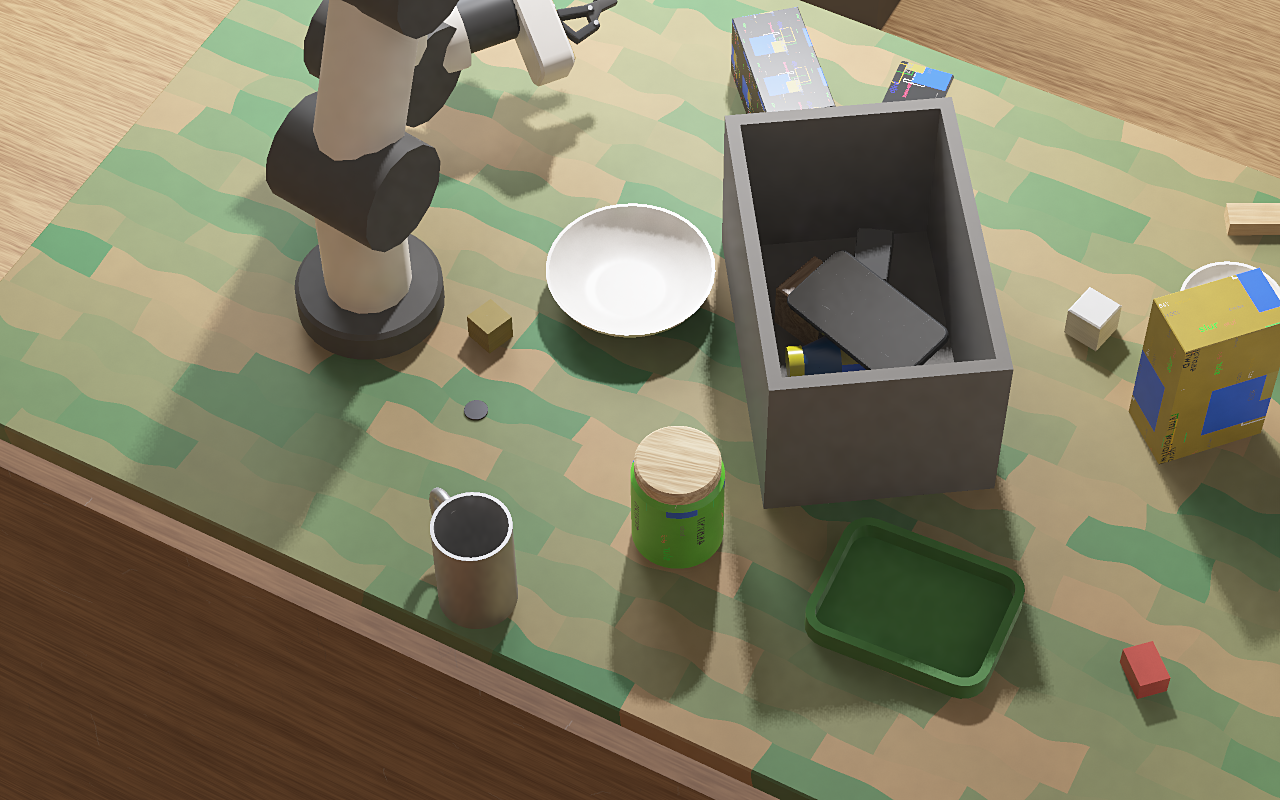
(1) How wide should I open the fingers to get around the tray near (914,607)? Reply in plain English.
Solution: It's about 0.16 meters across.
(2) Is the jar near (677,497) small enough across to fit a 0.1 meters opening?
Solution: yes
(3) What size is the jar near (677,497) along its longest edge? Reply in plain English.
Solution: I'd guess 0.12 meters.
